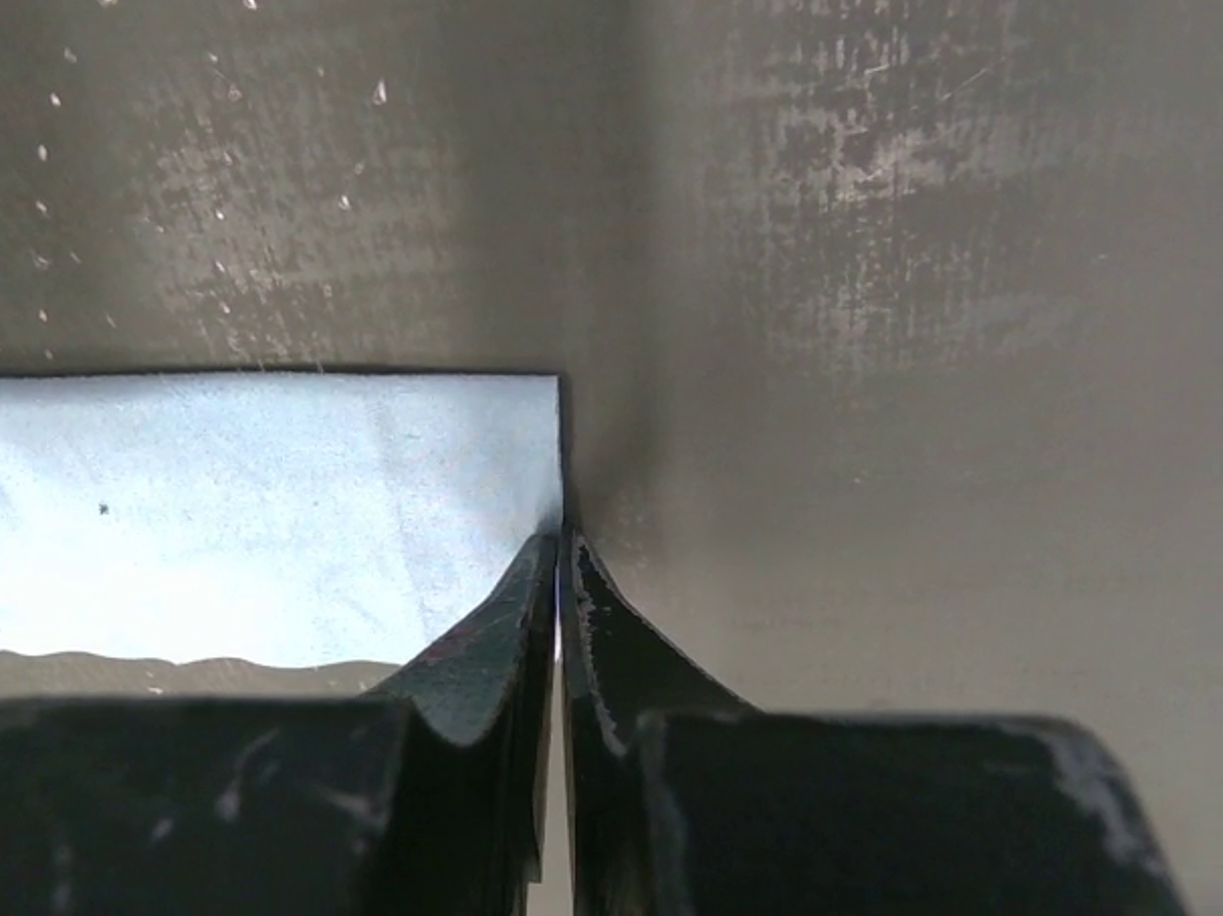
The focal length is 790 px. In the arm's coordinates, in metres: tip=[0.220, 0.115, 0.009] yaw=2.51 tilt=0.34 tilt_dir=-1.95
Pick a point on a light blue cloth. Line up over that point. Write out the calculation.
Light blue cloth: pixel (279, 521)
Spot straight below the gripper: (557, 541)
Gap right in the picture: about -0.053 m
Gap up in the picture: about 0.002 m
Picture right, in the arm's axes = (cos(yaw), sin(yaw)) = (cos(2.51), sin(2.51)) = (-0.807, 0.590)
Picture up, in the arm's axes = (-sin(yaw), cos(yaw)) = (-0.590, -0.807)
Move = gap right * picture right + gap up * picture up = -0.053 * (-0.807, 0.590) + 0.002 * (-0.590, -0.807) = (0.042, -0.033) m
New position = tip + move = (0.220, 0.115) + (0.042, -0.033) = (0.262, 0.082) m
Length of the move = sqrt(0.042^2 + (-0.033)^2) = 0.053 m
Lined up to begin with (within 0.02 m)? 0.053 >= 0.02, so no
